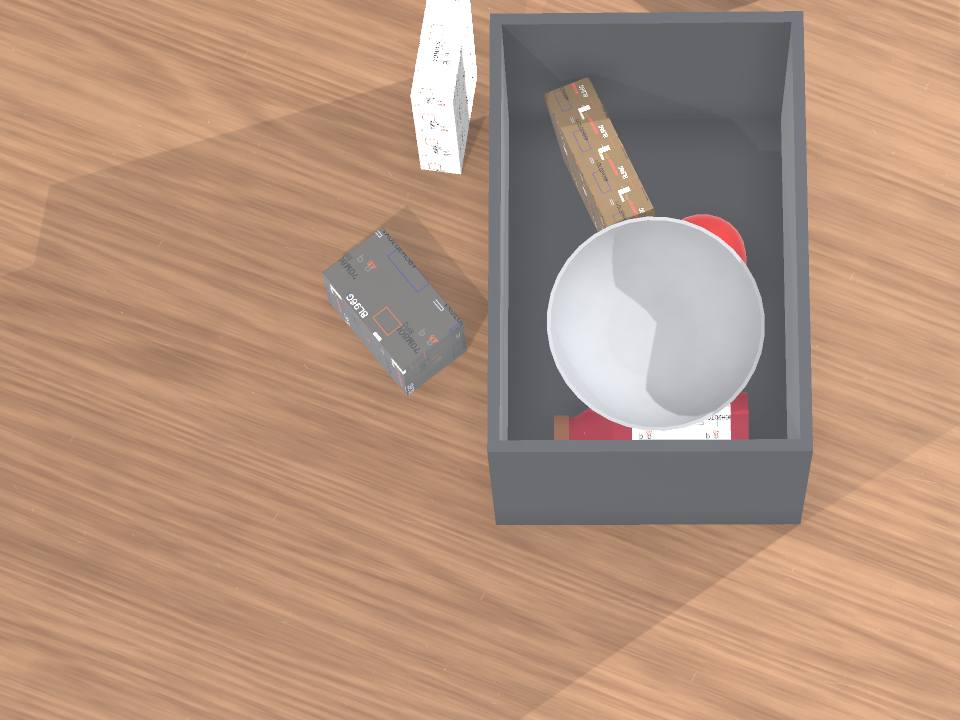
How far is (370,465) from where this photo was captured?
321.9 cm

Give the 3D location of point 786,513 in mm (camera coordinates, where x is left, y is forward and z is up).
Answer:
(-259, 3158, -130)

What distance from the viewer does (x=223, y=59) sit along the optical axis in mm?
3341

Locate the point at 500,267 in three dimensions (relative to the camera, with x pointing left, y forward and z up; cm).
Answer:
(-1.7, 303.9, 7.5)

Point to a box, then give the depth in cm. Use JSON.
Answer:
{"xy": [444, 85], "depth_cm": 313.8}

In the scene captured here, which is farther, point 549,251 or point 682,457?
point 549,251

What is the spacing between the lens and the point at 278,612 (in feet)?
10.440

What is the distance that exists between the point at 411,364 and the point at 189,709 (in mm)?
347

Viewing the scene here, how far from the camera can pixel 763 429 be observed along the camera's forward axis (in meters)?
3.214

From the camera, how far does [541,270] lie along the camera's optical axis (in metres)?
3.265

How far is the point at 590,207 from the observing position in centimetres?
316.7

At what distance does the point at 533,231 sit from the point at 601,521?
0.272m

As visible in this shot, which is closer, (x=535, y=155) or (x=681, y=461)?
(x=681, y=461)

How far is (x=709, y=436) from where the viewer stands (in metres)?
3.145

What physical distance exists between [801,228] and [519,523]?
0.369 meters

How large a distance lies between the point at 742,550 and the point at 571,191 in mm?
357

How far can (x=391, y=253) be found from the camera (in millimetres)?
3196
